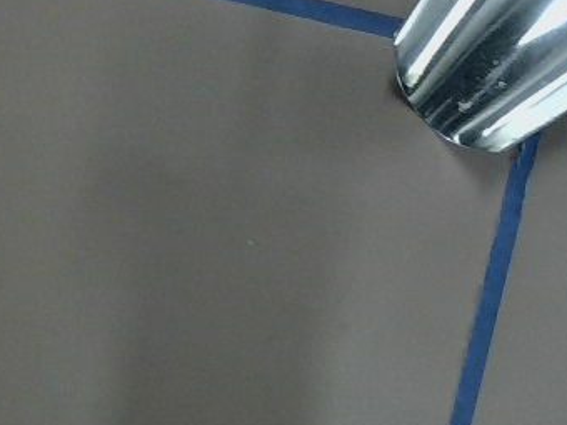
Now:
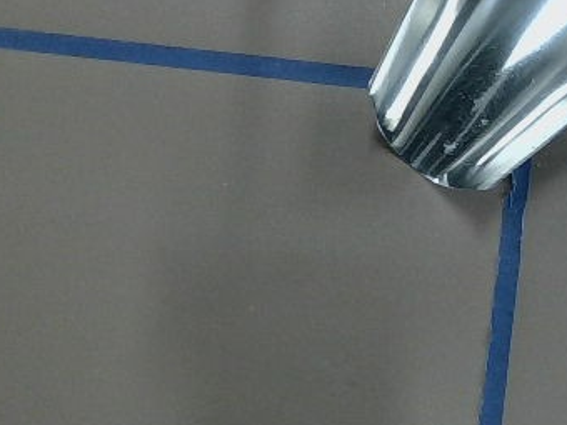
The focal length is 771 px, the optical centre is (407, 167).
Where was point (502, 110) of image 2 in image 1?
[522, 76]
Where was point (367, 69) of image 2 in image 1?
[394, 18]
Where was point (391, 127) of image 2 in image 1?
[411, 82]
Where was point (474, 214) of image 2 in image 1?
[480, 174]
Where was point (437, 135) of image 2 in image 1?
[454, 93]
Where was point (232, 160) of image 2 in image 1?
[245, 94]
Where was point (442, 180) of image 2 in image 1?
[454, 138]
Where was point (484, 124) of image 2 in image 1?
[502, 86]
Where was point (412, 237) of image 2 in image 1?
[417, 190]
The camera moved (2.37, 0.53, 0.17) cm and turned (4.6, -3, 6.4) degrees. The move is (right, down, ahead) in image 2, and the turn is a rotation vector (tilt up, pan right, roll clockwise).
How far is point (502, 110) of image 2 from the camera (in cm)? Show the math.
In image 1: (522, 76)
Lens distortion: small
With the camera's turn undone = (522, 76) rotated by (-4.6, 3, -6.4) degrees = (555, 123)
Disparity in x = 555 - 502 = 53 px
Pixels from centre = 555 - 407 = 148 px
Depth = (focal length * move right - pixels from centre * move ahead) / disparity = (771 * 2.37 - 148 * 0.17) / 53 = (1827.27 - 25.16) / 53 = 1802.11 / 53 = 34.0 cm
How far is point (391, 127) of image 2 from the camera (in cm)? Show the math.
In image 1: (411, 82)
Lens distortion: small
With the camera's turn undone = (411, 82) rotated by (-4.6, 3, -6.4) degrees = (445, 142)
Disparity in x = 445 - 391 = 54 px
Pixels from centre = 445 - 407 = 38 px
Depth = (focal length * move right - pixels from centre * move ahead) / disparity = (771 * 2.37 - 38 * 0.17) / 54 = (1827.27 - 6.46) / 54 = 1820.81 / 54 = 33.7 cm
